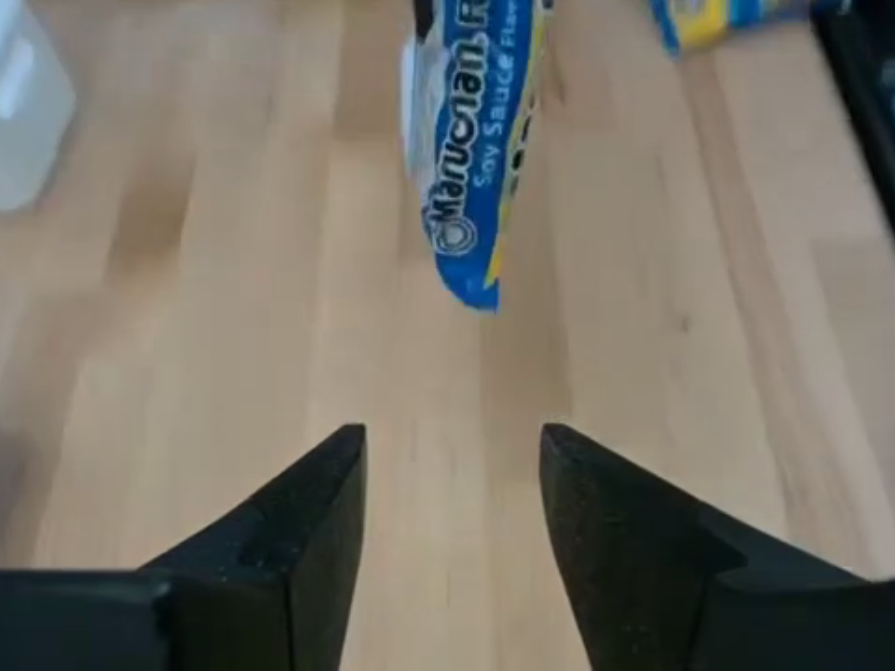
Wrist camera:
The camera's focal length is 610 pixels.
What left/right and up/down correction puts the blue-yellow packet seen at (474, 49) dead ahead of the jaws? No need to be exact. Correction is 1 cm right and 7 cm up.
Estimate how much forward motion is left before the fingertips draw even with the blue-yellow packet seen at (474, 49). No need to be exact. 8 cm more.
